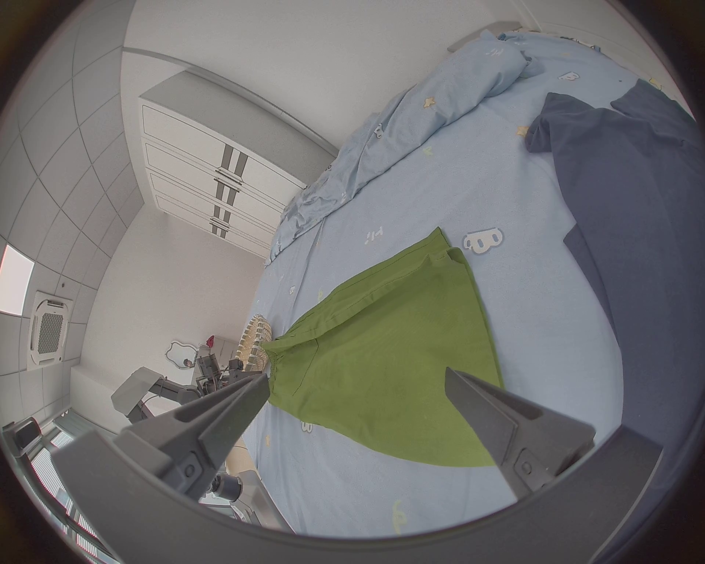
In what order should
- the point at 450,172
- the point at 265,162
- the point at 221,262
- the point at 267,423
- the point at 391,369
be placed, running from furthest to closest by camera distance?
the point at 221,262
the point at 265,162
the point at 267,423
the point at 450,172
the point at 391,369

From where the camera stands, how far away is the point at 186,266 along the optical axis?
8.024 ft

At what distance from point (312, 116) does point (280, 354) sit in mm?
1651

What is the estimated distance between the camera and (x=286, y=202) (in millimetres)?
1448

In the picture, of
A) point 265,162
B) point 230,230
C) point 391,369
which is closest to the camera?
point 391,369

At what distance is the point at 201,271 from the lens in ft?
8.457

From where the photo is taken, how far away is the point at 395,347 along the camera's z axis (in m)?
0.229

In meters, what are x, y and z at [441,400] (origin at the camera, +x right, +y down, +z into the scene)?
(0.086, 0.113, 0.155)

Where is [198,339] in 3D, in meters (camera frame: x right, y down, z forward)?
(-2.643, 0.976, 2.657)

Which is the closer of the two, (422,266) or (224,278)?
(422,266)

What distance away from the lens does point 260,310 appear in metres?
0.979

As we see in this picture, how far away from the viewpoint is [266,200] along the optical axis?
1452 millimetres

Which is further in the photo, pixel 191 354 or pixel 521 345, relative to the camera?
pixel 191 354

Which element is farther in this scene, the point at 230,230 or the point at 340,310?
the point at 230,230

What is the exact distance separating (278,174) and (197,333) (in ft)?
10.015

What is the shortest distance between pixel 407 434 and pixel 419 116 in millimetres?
599

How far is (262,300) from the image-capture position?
3.336 ft

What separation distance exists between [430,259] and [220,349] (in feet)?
11.779

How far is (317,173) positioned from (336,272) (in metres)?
1.213

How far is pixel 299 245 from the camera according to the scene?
0.832 meters

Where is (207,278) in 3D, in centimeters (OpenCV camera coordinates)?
(-236.8, -6.2, 266.8)

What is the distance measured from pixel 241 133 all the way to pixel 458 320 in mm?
1569

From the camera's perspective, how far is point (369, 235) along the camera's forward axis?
1.342 feet
